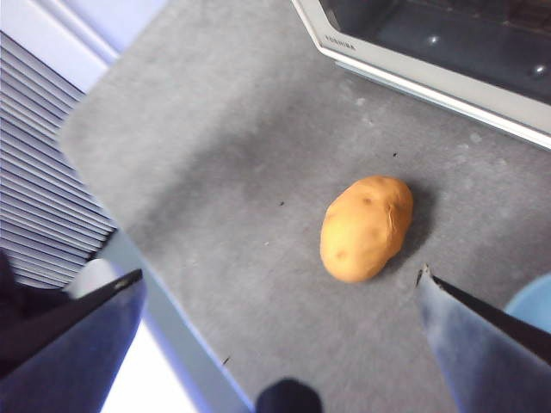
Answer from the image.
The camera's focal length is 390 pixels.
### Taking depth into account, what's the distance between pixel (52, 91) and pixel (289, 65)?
1.112m

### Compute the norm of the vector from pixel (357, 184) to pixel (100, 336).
0.251m

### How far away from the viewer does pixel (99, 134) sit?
0.629m

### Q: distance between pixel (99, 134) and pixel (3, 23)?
0.813m

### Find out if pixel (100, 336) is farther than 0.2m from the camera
nope

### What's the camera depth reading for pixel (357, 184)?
0.320m

